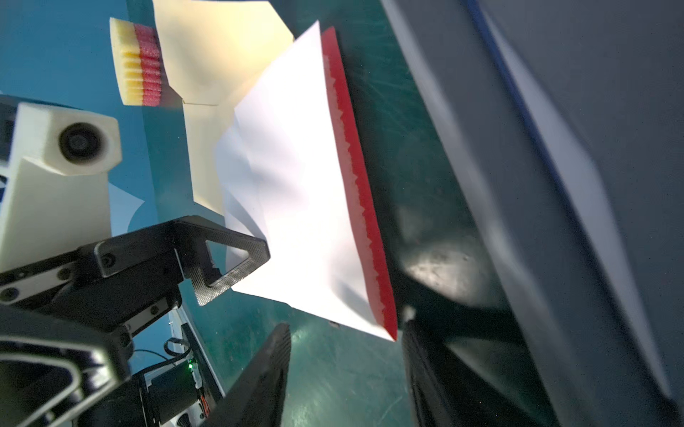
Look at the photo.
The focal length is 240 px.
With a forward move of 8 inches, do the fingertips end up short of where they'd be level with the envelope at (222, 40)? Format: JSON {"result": false}
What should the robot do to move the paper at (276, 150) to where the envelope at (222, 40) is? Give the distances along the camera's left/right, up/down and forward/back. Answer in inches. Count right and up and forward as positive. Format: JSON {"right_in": -1.6, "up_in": 2.7, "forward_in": 0.8}
